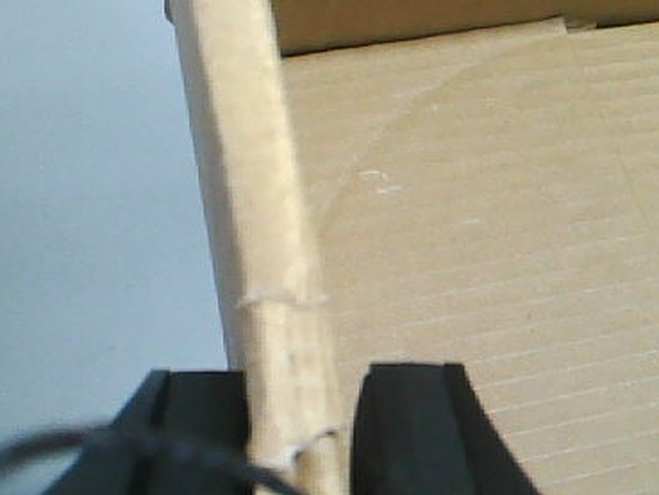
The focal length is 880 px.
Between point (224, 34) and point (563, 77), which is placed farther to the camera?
point (563, 77)

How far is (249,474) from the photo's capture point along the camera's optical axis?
0.093 metres

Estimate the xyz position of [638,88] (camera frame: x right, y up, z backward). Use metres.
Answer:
(0.124, 0.064, -0.360)

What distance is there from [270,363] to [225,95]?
3.3 centimetres

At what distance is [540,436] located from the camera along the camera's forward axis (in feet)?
0.994

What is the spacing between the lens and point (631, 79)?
0.361 meters

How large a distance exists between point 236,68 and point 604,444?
237 millimetres

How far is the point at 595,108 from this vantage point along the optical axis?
353 millimetres

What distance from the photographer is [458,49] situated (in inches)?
13.76

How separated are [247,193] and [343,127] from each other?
23.3 centimetres

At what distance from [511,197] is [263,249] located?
0.803 ft

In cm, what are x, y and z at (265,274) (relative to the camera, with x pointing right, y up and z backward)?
(-0.7, -0.3, -9.9)

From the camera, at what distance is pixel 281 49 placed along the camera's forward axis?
0.338m

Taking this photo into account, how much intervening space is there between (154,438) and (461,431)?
0.032m

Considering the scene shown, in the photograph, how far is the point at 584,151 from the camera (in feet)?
1.133

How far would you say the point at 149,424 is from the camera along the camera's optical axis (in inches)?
3.90

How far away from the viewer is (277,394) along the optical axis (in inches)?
3.77

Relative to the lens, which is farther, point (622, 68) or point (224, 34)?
point (622, 68)

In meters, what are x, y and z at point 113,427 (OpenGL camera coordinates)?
(-0.023, -0.019, -0.098)

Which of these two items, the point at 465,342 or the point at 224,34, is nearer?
the point at 224,34
